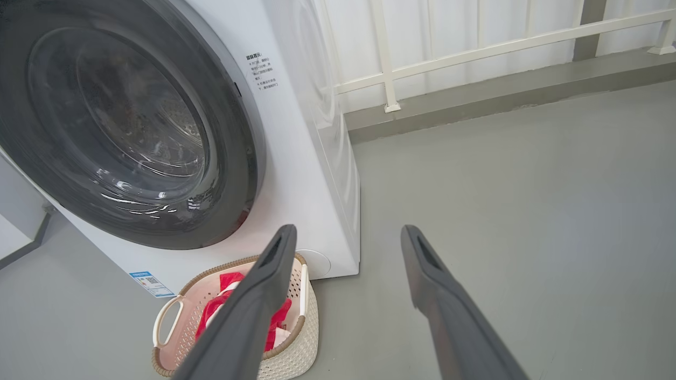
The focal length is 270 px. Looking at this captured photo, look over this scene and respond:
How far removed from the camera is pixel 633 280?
451 millimetres

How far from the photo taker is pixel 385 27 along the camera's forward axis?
1171 millimetres

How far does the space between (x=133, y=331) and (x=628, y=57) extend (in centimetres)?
210.1

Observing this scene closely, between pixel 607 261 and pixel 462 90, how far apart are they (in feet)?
3.306

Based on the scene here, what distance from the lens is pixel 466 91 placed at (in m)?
1.266

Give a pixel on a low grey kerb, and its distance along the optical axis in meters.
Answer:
(507, 98), 1.129 meters

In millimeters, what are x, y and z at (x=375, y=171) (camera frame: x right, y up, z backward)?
(142, 68, -1027)

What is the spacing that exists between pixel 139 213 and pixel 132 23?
0.357 m

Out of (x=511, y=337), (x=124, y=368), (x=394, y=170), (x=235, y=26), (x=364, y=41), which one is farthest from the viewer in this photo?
(x=364, y=41)

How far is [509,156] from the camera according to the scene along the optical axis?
0.880 meters

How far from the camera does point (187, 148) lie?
0.500 metres

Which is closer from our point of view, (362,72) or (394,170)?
(394,170)

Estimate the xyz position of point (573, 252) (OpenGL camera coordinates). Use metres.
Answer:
(0.502, -0.131, -0.535)

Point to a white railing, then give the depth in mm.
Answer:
[480,50], 1187 mm

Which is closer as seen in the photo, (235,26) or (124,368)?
(235,26)

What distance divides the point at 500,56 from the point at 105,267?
6.316ft

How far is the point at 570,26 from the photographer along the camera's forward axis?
114.4cm

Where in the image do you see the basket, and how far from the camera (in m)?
(173, 341), 0.483 m

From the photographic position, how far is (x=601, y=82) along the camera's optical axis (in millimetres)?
1052

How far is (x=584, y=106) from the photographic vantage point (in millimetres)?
1014
